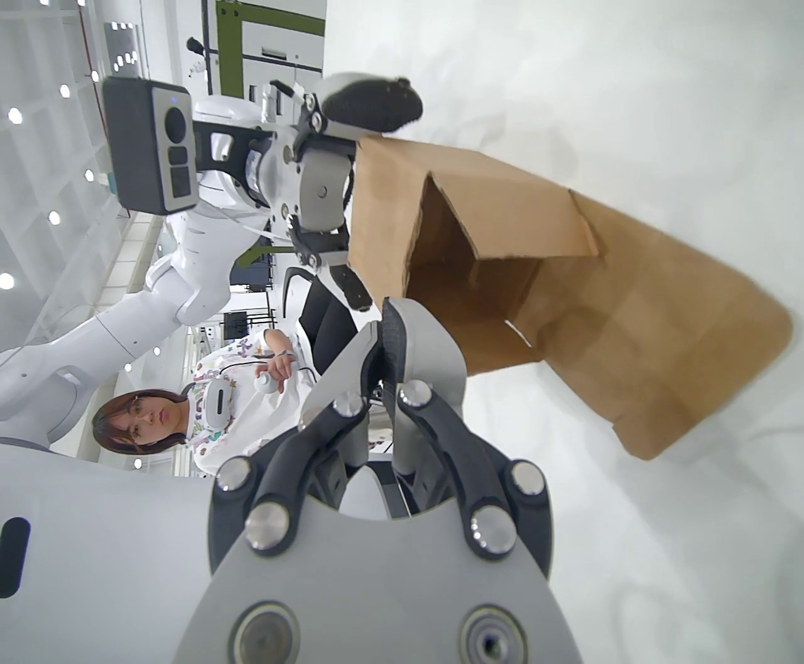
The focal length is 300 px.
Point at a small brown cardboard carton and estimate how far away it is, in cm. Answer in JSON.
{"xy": [529, 270], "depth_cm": 16.9}
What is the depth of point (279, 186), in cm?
21.9
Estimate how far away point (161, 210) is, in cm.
15.7
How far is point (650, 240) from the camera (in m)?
0.112
